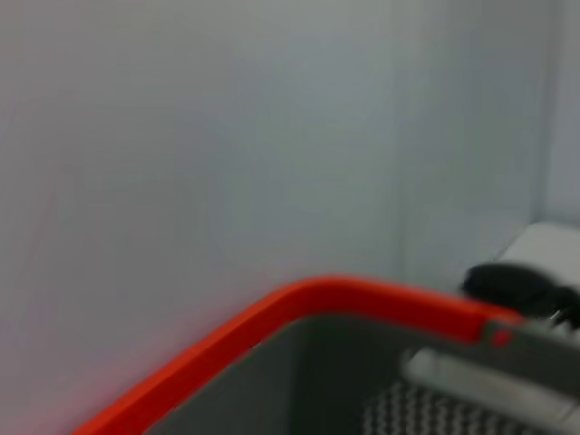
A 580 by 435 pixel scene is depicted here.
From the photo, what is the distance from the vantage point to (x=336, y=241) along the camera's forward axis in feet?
1.358

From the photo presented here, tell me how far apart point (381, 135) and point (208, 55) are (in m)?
0.192

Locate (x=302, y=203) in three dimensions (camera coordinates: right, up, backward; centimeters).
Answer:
(1.2, 1.2, -36.9)

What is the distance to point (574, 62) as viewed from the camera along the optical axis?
709 mm

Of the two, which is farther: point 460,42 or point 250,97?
point 460,42

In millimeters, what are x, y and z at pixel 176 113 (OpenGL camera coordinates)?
(-53, 53, -271)

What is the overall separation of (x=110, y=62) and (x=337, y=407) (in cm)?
26.9

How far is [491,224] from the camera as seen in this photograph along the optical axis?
66.9cm

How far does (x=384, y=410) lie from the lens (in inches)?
14.72

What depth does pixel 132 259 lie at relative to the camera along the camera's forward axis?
26.9 centimetres

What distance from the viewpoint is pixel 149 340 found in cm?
28.8

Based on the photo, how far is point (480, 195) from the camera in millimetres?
626

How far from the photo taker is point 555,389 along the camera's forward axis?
11.62 inches

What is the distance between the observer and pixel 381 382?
36.6cm

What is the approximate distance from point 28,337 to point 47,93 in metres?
0.102

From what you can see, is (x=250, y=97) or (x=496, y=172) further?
(x=496, y=172)

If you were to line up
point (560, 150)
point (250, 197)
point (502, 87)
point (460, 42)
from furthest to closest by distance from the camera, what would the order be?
point (560, 150)
point (502, 87)
point (460, 42)
point (250, 197)

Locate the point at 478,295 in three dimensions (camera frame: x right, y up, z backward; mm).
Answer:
(160, -61, -457)

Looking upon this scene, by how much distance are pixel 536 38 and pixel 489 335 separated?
0.482 metres

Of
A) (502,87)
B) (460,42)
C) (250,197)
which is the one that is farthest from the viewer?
(502,87)

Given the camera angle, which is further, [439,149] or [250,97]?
[439,149]

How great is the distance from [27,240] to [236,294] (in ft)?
0.441

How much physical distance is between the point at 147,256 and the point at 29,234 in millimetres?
62
